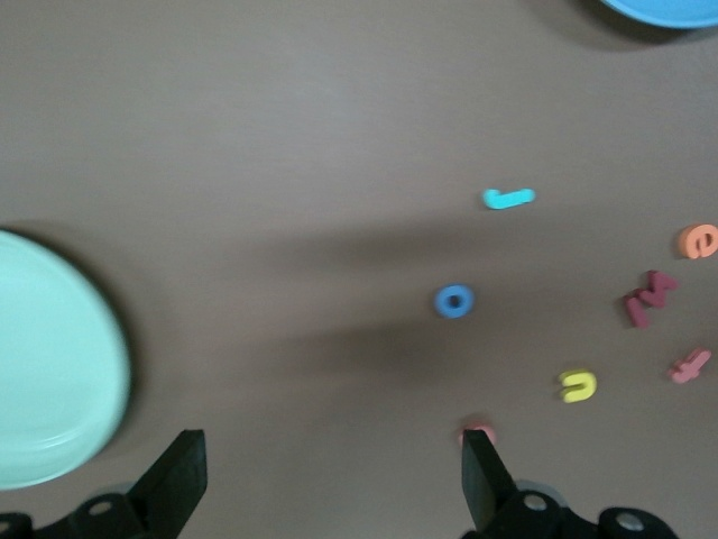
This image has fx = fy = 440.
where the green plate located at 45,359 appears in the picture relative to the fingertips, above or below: above
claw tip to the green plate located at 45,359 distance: 277mm
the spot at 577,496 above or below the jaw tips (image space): below
